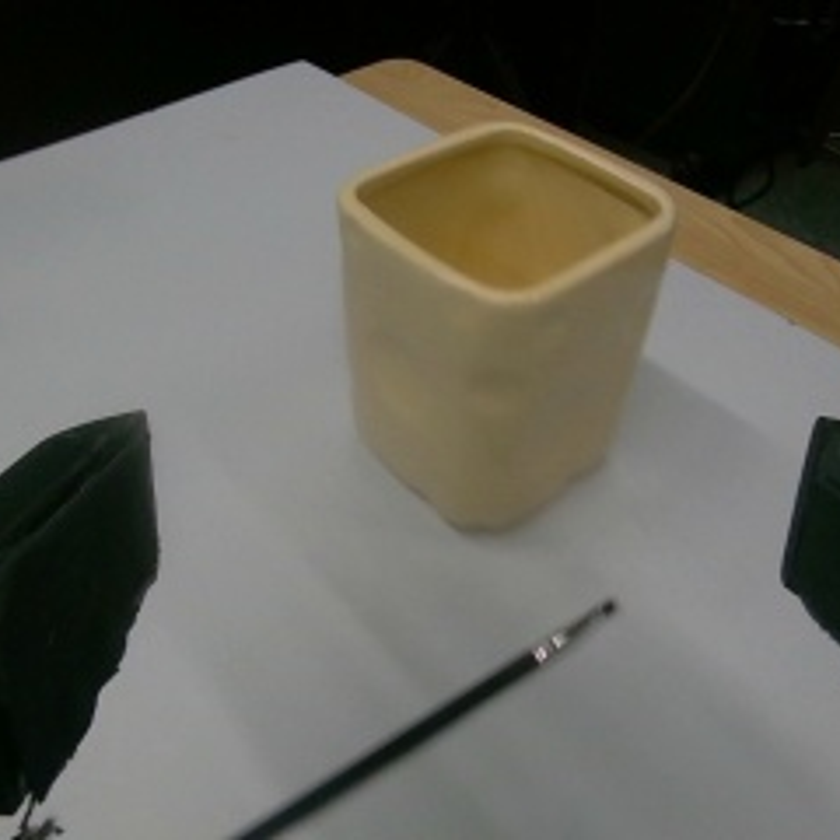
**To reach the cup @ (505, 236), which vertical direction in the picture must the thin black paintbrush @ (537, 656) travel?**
up

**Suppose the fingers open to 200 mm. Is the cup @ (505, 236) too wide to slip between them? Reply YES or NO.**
NO

